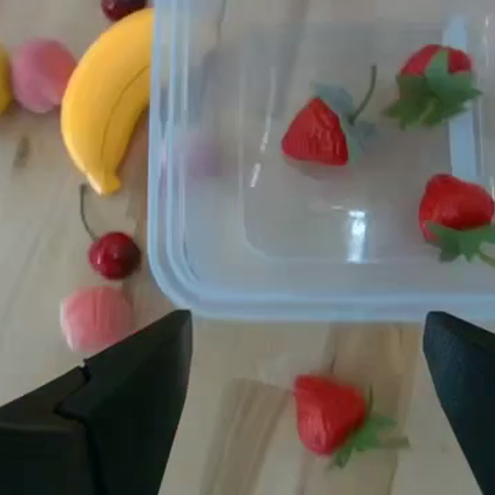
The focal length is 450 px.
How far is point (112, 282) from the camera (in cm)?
21.9
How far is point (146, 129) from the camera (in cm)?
22.5
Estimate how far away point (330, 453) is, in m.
0.19
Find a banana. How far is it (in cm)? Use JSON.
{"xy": [105, 102], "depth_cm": 20.0}
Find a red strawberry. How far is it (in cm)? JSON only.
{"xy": [340, 426], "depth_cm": 19.0}
